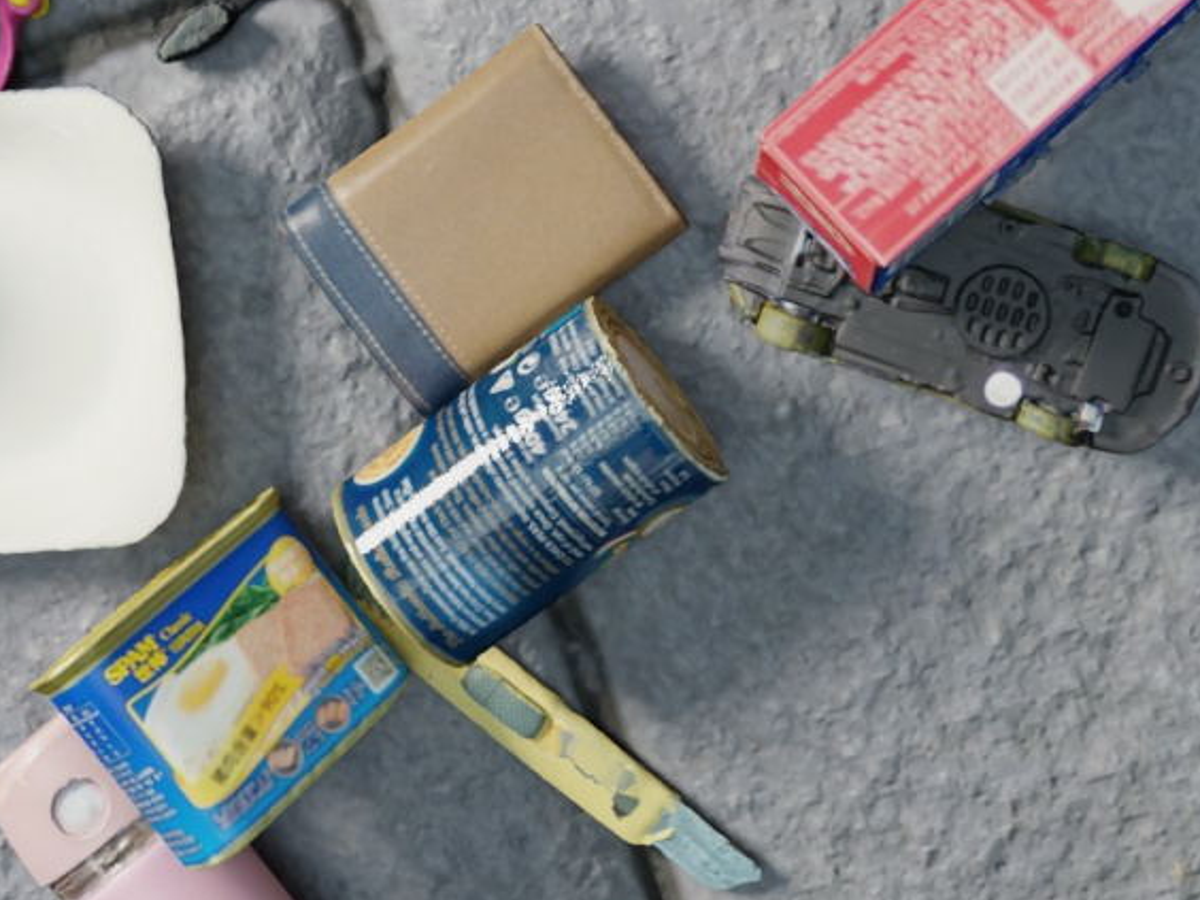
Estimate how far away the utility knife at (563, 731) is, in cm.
68.6
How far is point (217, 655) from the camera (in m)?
0.632
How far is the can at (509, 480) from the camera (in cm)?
64.5
